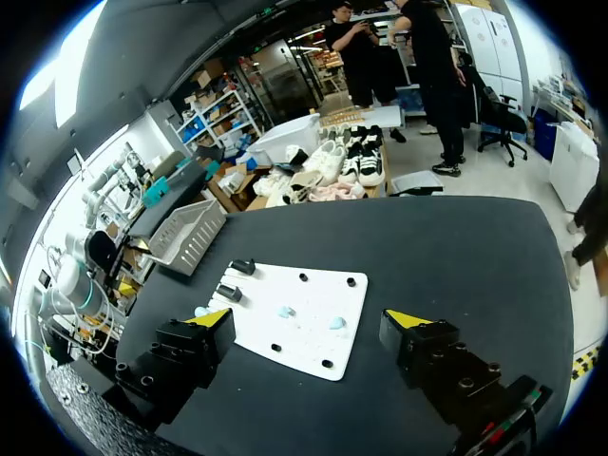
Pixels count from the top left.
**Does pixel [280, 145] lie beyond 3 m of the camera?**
no

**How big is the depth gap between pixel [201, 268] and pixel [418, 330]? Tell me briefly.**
0.409 m.

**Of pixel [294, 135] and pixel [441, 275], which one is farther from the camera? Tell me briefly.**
That would be pixel [294, 135].

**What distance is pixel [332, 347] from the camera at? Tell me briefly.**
That's 0.233 m.

